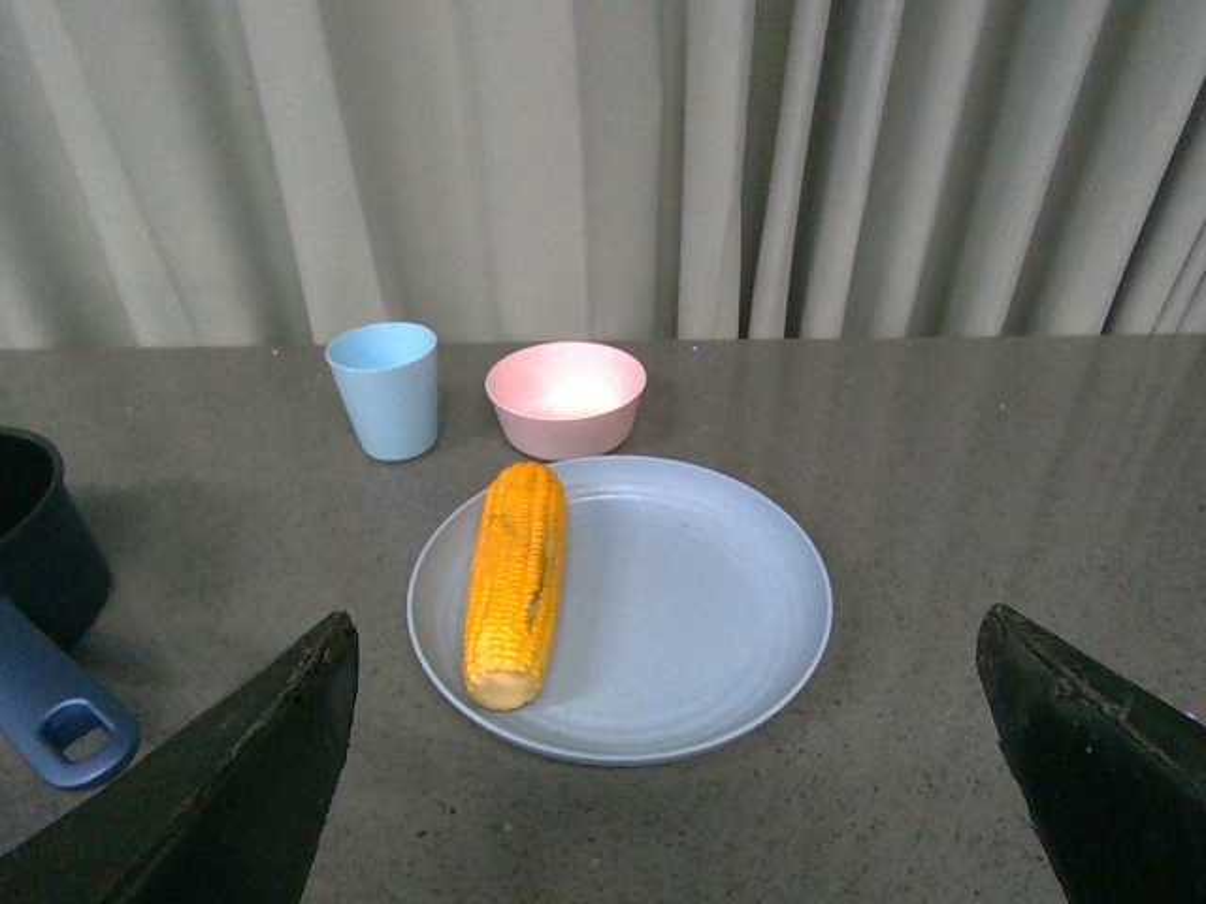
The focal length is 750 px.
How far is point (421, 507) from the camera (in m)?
0.503
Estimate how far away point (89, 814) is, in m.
0.065
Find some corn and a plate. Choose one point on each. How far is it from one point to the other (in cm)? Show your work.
Corn: at (519, 582), depth ≈ 37.3 cm
Plate: at (698, 603), depth ≈ 41.7 cm
Difference in the image plane ≈ 9.6 cm
Depth difference = 41.7 - 37.3 = 4.4 cm
Distance = sqrt(difference in the image plane^2 + depth difference^2) = sqrt(9.6^2 + 4.4^2) = 10.6 cm
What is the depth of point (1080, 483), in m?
0.519
